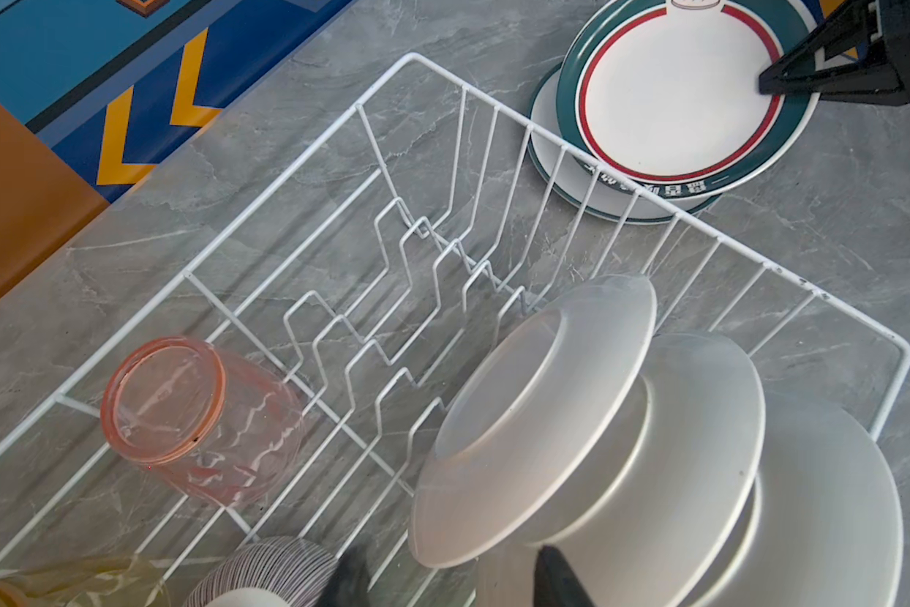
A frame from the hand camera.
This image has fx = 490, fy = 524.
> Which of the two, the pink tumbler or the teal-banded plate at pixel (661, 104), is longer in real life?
teal-banded plate
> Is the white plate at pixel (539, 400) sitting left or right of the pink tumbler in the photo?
right
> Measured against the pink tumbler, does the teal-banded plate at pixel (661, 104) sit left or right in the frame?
right
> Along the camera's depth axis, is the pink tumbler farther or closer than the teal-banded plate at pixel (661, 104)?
closer
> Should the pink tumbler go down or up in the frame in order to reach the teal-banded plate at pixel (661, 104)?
up
